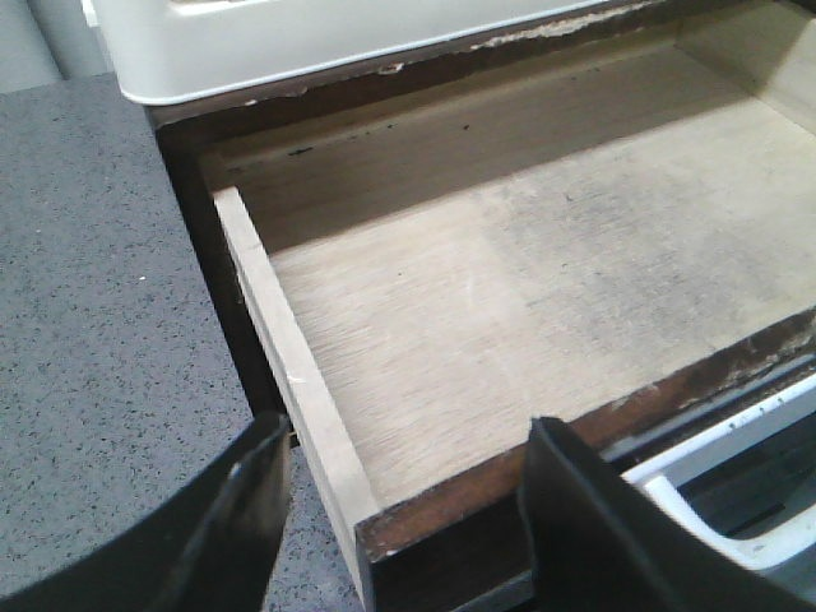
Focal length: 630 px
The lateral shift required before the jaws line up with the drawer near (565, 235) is 7.6 cm right.
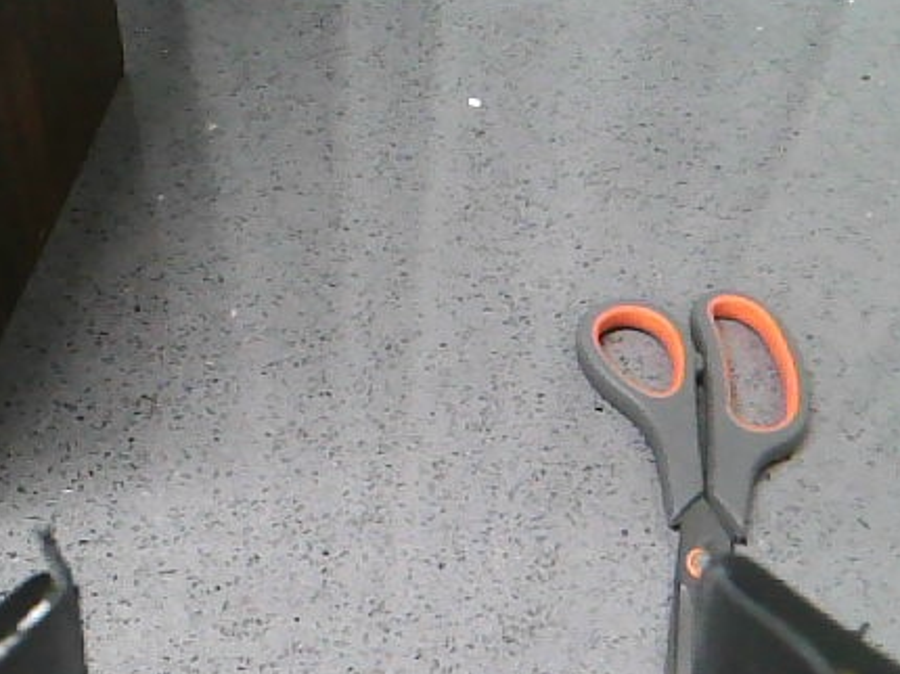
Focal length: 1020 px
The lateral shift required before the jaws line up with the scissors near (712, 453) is 10.5 cm right.
